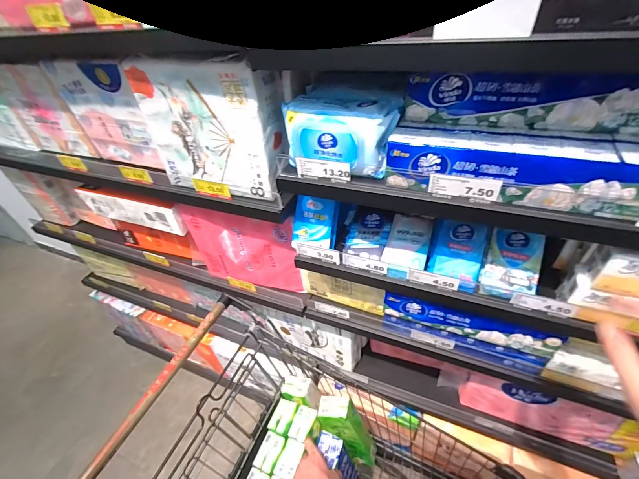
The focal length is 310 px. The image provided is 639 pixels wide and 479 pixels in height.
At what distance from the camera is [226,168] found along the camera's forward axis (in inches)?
24.12

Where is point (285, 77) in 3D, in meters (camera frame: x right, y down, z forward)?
(-0.062, -0.294, 0.562)

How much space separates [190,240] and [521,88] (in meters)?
0.807

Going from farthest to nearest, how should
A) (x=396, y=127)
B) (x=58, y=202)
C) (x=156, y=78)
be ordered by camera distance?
(x=58, y=202) > (x=156, y=78) > (x=396, y=127)

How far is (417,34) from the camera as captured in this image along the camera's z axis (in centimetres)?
34.4

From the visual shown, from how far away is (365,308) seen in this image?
0.775 metres

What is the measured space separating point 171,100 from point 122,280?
1.115 metres

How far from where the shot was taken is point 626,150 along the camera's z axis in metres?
0.367

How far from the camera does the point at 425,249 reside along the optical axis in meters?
0.607

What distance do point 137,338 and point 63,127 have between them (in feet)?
3.637

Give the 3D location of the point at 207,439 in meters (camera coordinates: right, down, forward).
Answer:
(-0.225, 0.405, 0.627)

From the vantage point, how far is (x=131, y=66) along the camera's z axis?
54.9 centimetres

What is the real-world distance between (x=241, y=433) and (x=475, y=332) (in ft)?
1.859

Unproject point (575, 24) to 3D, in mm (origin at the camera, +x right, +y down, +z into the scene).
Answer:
(241, -202, 291)

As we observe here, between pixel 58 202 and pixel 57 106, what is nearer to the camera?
pixel 57 106

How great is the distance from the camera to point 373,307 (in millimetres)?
762

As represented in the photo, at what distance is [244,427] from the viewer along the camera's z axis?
28.62 inches

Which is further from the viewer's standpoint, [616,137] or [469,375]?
[469,375]

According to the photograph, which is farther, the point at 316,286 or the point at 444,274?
the point at 316,286

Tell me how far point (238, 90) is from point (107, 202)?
0.640m

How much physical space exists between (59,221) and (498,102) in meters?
1.502

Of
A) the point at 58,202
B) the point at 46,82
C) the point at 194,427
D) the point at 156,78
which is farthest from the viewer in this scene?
the point at 58,202

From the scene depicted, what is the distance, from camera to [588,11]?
0.930ft
